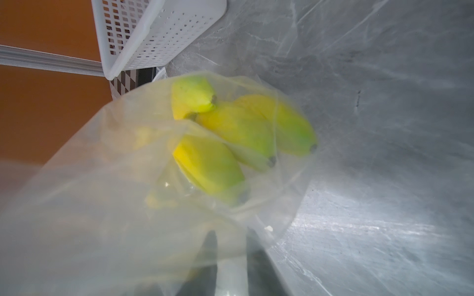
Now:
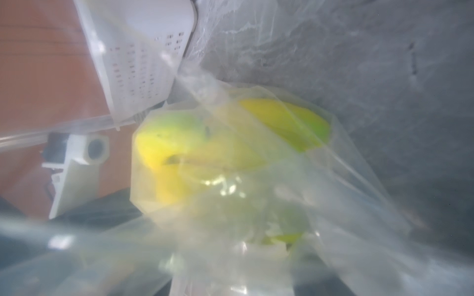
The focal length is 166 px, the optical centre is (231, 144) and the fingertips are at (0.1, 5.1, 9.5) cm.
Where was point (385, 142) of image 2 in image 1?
[335, 138]
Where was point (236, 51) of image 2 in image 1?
[255, 52]
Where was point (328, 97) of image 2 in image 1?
[312, 106]
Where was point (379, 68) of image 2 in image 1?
[342, 98]
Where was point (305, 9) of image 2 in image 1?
[313, 48]
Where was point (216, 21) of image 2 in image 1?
[244, 23]
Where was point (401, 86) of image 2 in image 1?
[350, 110]
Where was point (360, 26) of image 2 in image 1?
[340, 72]
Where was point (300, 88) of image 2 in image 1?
[297, 95]
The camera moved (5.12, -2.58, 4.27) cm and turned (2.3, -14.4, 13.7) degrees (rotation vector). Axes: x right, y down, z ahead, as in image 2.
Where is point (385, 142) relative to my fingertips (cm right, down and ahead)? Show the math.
Same point in image 1: (335, 138)
Lens distortion: small
Corrected for the turn = (335, 138) rotated by (-2.3, 14.4, -13.7) degrees = (400, 108)
Parallax in y = 108 - 142 = -34 px
Pixels from centre = 108 - 144 = -36 px
Depth = (focal length × move down - pixels from centre × move ahead) / parallax = (166 × (-2.58) - (-36) × 4.27) / (-34) = (-428.28 - (-153.72)) / (-34) = -274.56 / (-34) = 8.1 cm
Right of the camera = (x - centre x) × depth / focal length = (385 - 231) × 8.1 / 166 = 7.5 cm
Down from the camera = (y - centre y) × depth / focal length = (142 - 144) × 8.1 / 166 = -0.1 cm
From the fingertips = (right, down, depth) - fingertips = (7.5, -0.1, 8.1) - (0.1, 5.1, 9.5) = (7.4, -5.2, -1.4) cm
If I closed now, would that point be between the fingertips? no
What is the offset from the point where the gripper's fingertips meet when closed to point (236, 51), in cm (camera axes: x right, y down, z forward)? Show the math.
Same point in image 1: (255, 52)
Lens distortion: small, but non-square pixels can throw off triangulation
Depth ≈ 15.7 cm
Right of the camera ≈ 0.4 cm
Down from the camera ≈ -8.2 cm
From the fingertips = (right, down, depth) - fingertips = (0.4, -8.2, 15.7) - (0.1, 5.1, 9.5) = (0.3, -13.3, 6.2) cm
If I closed now, would that point be between the fingertips? no
